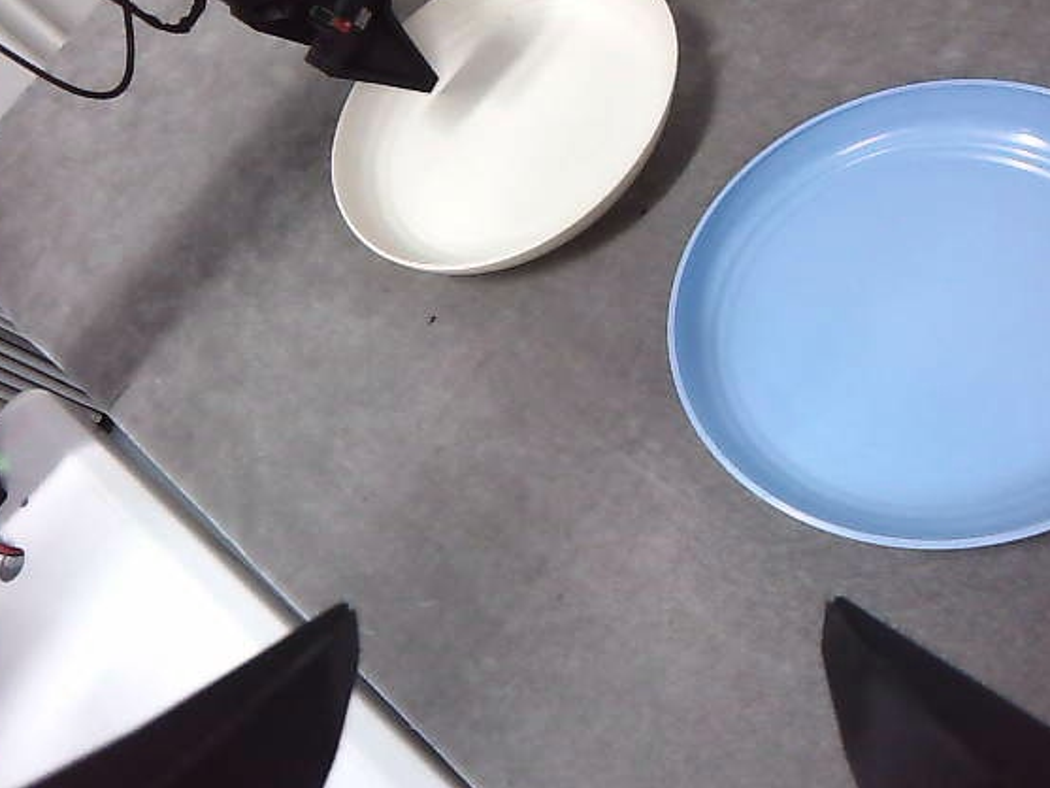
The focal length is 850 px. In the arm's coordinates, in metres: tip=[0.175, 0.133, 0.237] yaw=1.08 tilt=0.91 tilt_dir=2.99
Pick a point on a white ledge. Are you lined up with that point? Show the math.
White ledge: pixel (123, 638)
Spot straight below the gripper: (826, 764)
Error right in the image ≈ -0.340 m
Error up in the image ≈ 0.067 m
Image right, in the arm's axes = (cos(yaw), sin(yaw)) = (cos(1.08), sin(1.08)) = (0.471, 0.882)
Image up, in the arm's axes = (-sin(yaw), cos(yaw)) = (-0.882, 0.471)
Move = error right × image right + error up × image up = -0.340 × (0.471, 0.882) + 0.067 × (-0.882, 0.471) = (-0.219, -0.268) m
Target = tip + move = (0.175, 0.133) + (-0.219, -0.268) = (-0.044, -0.135) m
Length of the move = √((-0.219)² + (-0.268)²) = 0.346 m
Lined up (within 0.02 m)? 0.346 ≥ 0.02, so no
